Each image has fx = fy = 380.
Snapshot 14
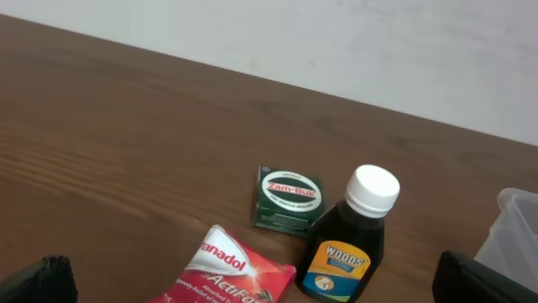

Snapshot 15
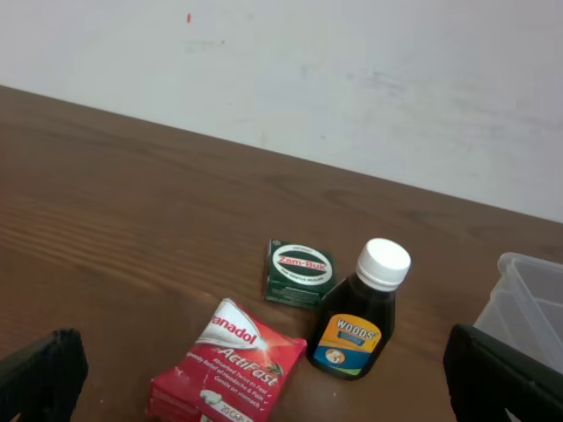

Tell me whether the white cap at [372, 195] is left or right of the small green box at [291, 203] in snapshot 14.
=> right
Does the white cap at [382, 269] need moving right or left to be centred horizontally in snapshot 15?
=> left
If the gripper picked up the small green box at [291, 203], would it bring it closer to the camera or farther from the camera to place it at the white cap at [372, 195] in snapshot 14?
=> closer
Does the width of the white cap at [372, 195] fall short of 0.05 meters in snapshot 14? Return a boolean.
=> true
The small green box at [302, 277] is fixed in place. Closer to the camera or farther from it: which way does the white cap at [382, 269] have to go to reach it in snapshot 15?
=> farther
